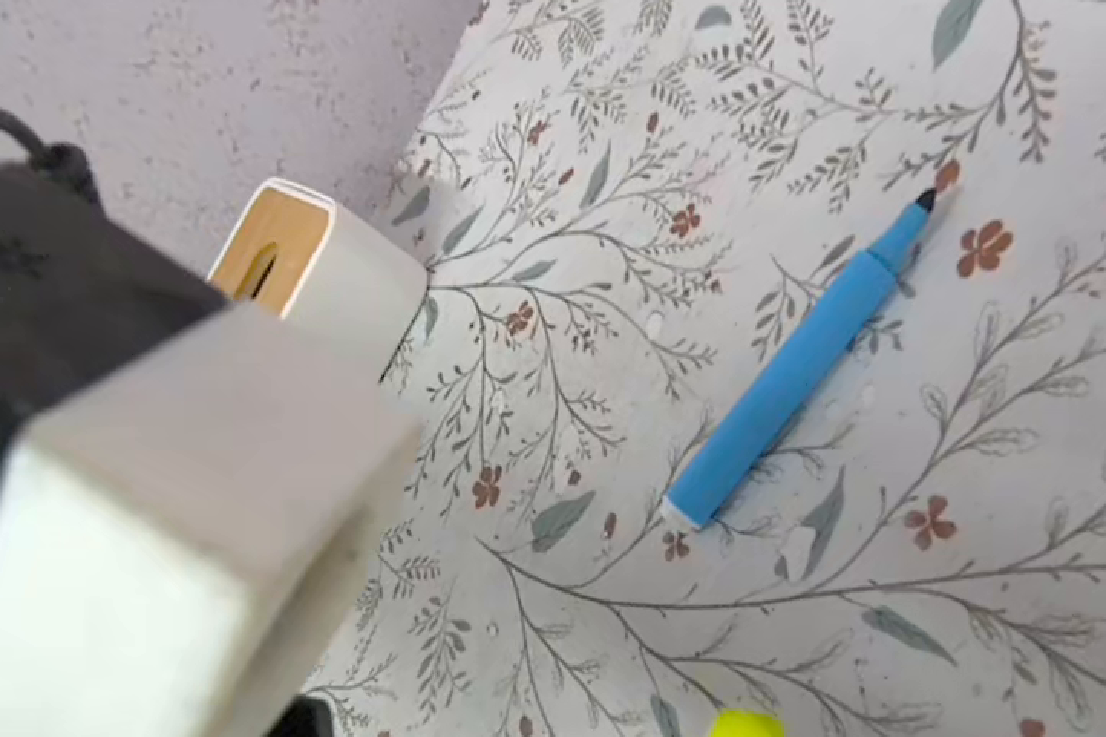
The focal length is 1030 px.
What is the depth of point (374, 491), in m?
0.089
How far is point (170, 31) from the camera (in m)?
0.591
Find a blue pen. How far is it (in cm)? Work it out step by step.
Location: (785, 388)
Edge pixels: (682, 516), (936, 195)
Size in the image = √((936 - 682)² + (516 - 195)²) = 409 px
Actual size ≈ 11.8 cm
Depth = focal length · actual size / size in the image = 1030 · 11.8 / 409 = 29.7 cm
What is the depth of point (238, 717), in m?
0.081
